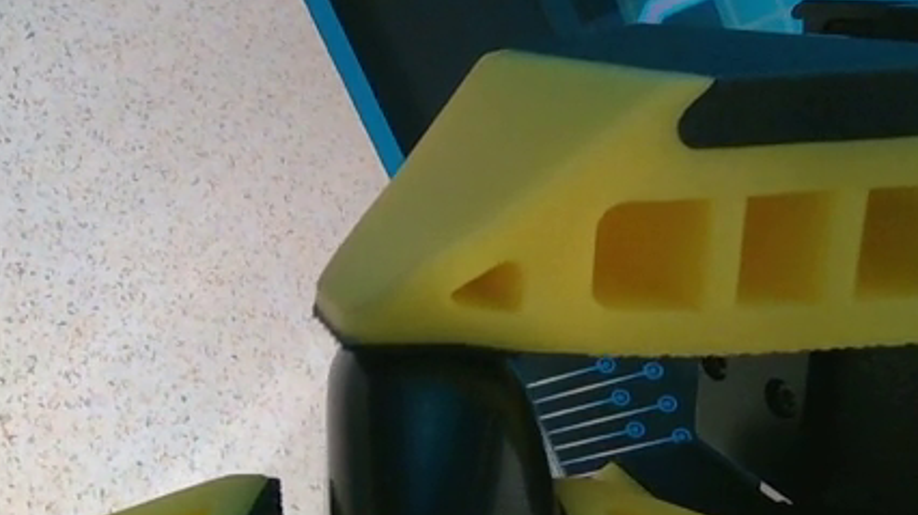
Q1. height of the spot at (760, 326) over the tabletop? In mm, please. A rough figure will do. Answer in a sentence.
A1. Relative to the tabletop, the height of the spot at (760, 326) is 306 mm.

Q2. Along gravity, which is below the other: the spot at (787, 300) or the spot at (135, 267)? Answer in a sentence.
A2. The one that's lower is the spot at (135, 267).

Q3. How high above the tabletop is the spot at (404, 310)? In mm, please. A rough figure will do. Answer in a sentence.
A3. The spot at (404, 310) is 279 mm above the tabletop.

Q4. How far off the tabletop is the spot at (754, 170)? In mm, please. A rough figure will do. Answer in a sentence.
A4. Measured up from the tabletop, the spot at (754, 170) is at 310 mm.

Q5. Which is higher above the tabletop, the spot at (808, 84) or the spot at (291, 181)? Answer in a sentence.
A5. The one that's higher is the spot at (808, 84).

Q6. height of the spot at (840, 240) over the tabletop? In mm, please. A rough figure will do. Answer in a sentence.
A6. Measured up from the tabletop, the spot at (840, 240) is at 314 mm.

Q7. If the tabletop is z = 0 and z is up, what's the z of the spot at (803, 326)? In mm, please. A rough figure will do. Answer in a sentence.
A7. Measured up from the tabletop, the spot at (803, 326) is at 309 mm.

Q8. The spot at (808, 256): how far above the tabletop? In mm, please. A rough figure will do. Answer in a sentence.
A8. The spot at (808, 256) is 311 mm above the tabletop.

